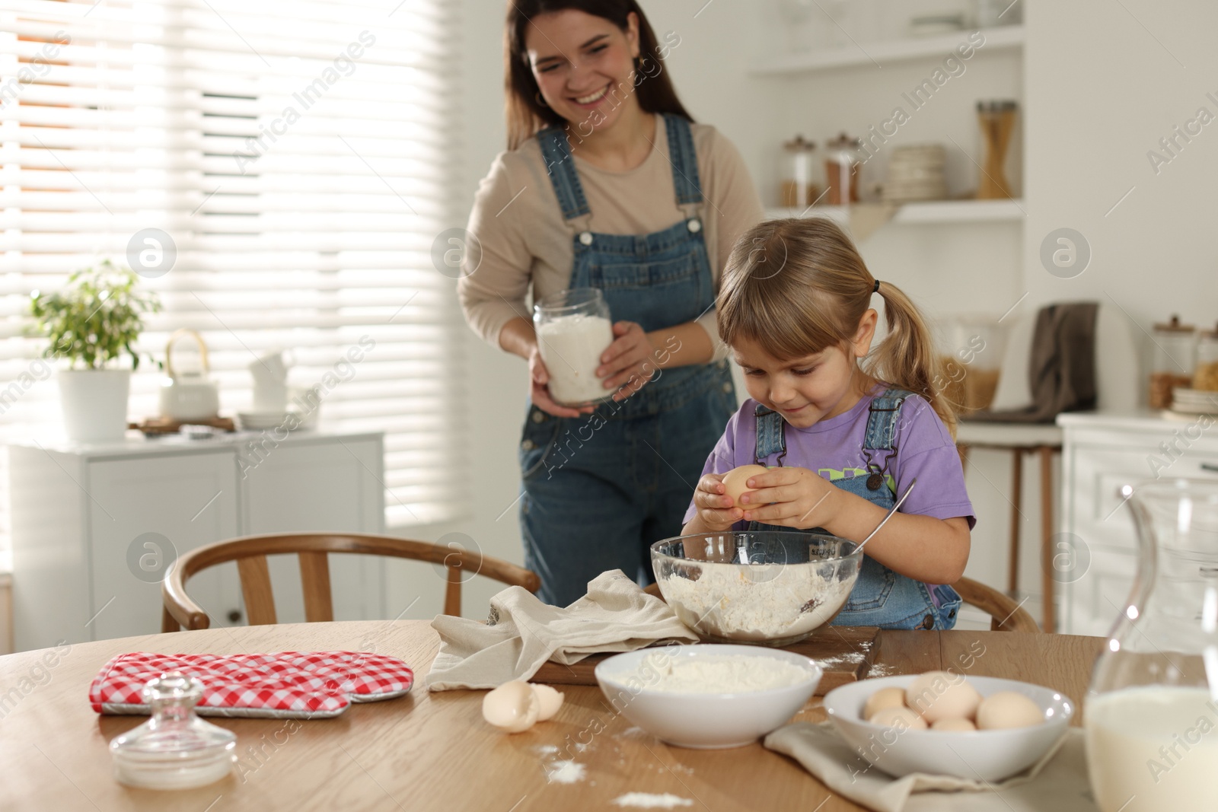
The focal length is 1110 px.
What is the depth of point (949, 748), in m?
0.741
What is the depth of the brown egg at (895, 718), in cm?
74.4
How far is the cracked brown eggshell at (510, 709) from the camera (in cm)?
89.3
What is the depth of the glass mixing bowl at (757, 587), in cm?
101.3
